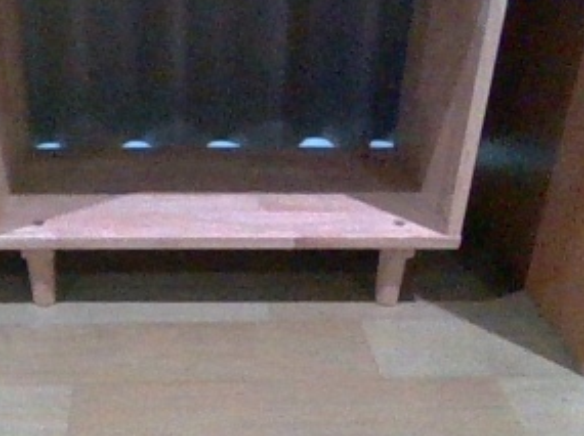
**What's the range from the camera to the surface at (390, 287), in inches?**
43.8 in

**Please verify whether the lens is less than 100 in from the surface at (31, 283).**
yes

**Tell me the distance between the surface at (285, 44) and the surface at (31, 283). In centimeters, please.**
49.9 cm

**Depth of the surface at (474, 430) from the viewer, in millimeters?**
913 mm

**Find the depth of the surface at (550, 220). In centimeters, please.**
108.4 cm

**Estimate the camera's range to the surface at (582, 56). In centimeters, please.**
99.7 cm

